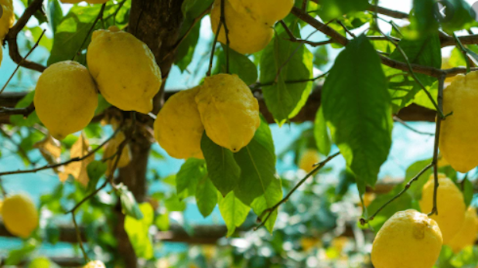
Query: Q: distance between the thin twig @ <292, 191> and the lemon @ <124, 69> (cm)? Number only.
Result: 26
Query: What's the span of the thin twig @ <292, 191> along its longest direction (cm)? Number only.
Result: 13
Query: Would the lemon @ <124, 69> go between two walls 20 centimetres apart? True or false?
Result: True
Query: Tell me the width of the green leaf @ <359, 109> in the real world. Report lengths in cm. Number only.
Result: 6
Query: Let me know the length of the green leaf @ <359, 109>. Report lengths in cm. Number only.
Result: 12
